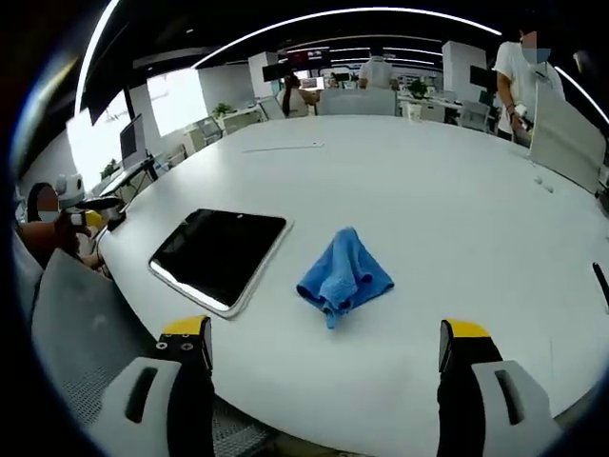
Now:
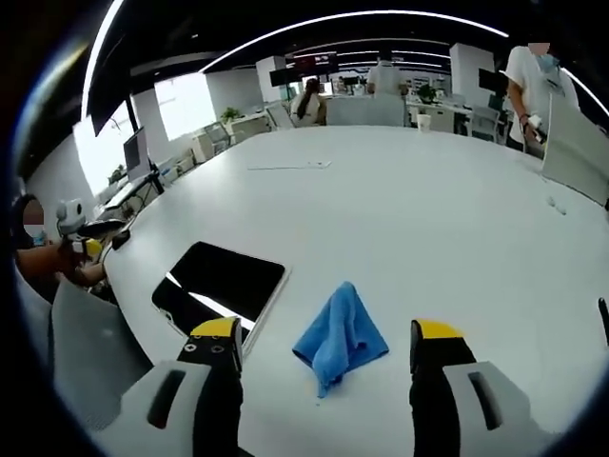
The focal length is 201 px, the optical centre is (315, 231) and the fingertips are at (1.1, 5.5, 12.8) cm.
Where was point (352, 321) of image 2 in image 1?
[357, 258]
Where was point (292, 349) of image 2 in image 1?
[297, 286]
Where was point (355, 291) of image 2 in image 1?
[356, 235]
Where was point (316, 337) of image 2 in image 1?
[321, 273]
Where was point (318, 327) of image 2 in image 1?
[322, 265]
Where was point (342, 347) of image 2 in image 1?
[349, 276]
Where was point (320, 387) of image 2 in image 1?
[328, 318]
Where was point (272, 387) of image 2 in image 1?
[276, 327]
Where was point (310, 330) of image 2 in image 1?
[314, 268]
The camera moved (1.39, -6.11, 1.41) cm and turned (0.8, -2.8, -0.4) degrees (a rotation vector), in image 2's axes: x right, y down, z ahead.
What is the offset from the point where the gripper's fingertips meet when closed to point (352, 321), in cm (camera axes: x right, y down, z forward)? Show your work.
In image 1: (357, 258)
Lens distortion: too large to triangulate
Estimated depth ≈ 18.5 cm
Right of the camera ≈ 3.8 cm
Down from the camera ≈ 9.0 cm
Offset = (right, down, depth) − fingertips = (3.8, 9.0, 18.5) − (1.1, 5.5, 12.8) = (2.7, 3.5, 5.7) cm
Between the fingers? no
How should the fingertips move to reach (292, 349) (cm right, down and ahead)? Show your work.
In image 1: (297, 286)
Lens distortion: too large to triangulate
Estimated depth ≈ 17.5 cm
Right of the camera ≈ -2.3 cm
Down from the camera ≈ 11.8 cm
Offset = (right, down, depth) − fingertips = (-2.3, 11.8, 17.5) − (1.1, 5.5, 12.8) = (-3.4, 6.3, 4.7) cm
Between the fingers? no
